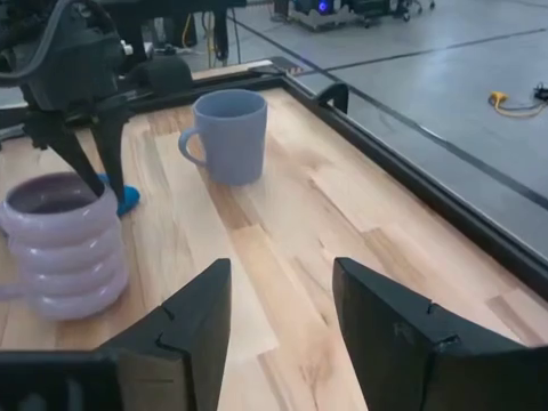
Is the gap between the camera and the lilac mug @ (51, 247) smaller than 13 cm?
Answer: No.
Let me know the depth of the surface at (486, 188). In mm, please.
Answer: Approximately 1978 mm.
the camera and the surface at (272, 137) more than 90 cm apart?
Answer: No.
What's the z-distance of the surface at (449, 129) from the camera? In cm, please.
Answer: Approximately 250.4 cm.
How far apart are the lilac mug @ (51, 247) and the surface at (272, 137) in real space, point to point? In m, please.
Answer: Approximately 0.380 m.
